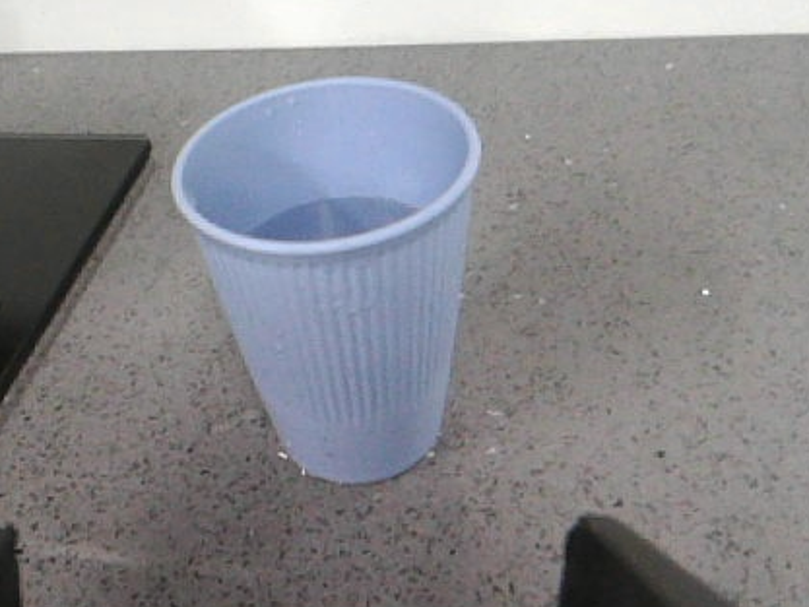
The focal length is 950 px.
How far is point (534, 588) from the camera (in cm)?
27.1
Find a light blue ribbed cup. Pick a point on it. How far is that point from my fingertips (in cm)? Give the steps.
Where the fingertips would meet: pixel (305, 590), depth ≈ 11.7 cm
Light blue ribbed cup: pixel (321, 192), depth ≈ 28.1 cm
Ahead = object depth − fingertip depth = 28.1 − 11.7 = 16.4 cm
Right of the fingertips ≈ 0.5 cm
Down from the fingertips ≈ -7.3 cm
Total distance = √(ahead² + right² + down²) = √(16.4² + 0.5² + (-7.3)²) = 18.0 cm
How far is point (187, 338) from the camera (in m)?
0.370
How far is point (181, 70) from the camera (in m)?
0.528
